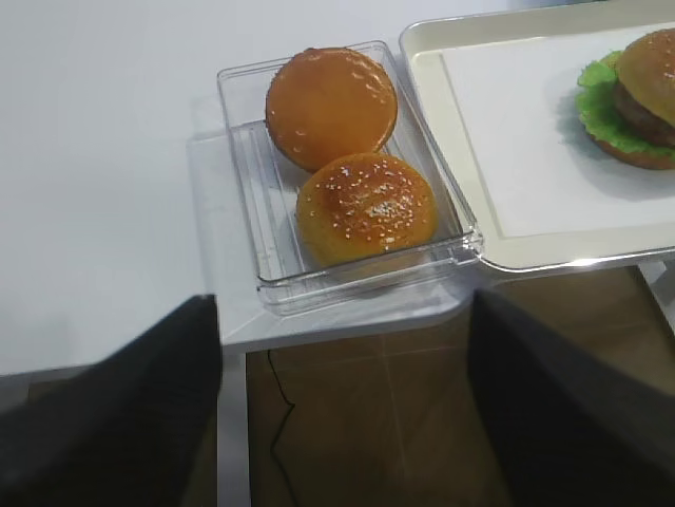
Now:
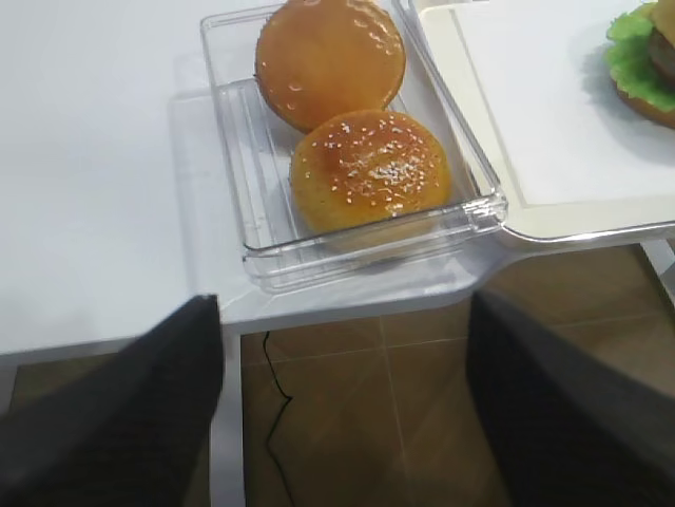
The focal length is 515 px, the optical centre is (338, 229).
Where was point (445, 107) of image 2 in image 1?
[432, 151]
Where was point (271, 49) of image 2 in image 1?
[279, 99]
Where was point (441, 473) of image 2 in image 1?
[439, 477]
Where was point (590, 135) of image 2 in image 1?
[561, 172]
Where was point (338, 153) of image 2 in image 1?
[338, 194]
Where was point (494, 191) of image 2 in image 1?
[472, 229]
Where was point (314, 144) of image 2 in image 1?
[318, 185]
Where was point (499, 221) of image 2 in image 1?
[478, 254]
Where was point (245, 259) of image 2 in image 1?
[259, 289]
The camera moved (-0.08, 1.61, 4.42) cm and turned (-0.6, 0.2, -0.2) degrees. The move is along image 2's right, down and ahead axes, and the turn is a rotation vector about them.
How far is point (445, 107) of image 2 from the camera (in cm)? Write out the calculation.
In image 1: (432, 151)
Lens distortion: small
With the camera's turn undone = (432, 151) rotated by (0.6, -0.2, 0.2) degrees = (431, 146)
Shift in y = 146 − 107 = 39 px
Pixels from centre = 146 − 229 = -83 px
Depth = (focal length × move down − pixels from centre × move ahead) ÷ shift = (515 × 1.61 − (-83) × 4.42) ÷ 39 = (829.15 − (-366.86)) ÷ 39 = 1196.01 ÷ 39 = 30.7 cm
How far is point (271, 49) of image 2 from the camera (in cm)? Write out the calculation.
In image 1: (279, 99)
Lens distortion: small
With the camera's turn undone = (279, 99) rotated by (0.6, -0.2, 0.2) degrees = (277, 93)
Shift in y = 93 − 49 = 44 px
Pixels from centre = 93 − 229 = -136 px
Depth = (focal length × move down − pixels from centre × move ahead) ÷ shift = (515 × 1.61 − (-136) × 4.42) ÷ 44 = (829.15 − (-601.12)) ÷ 44 = 1430.27 ÷ 44 = 32.5 cm
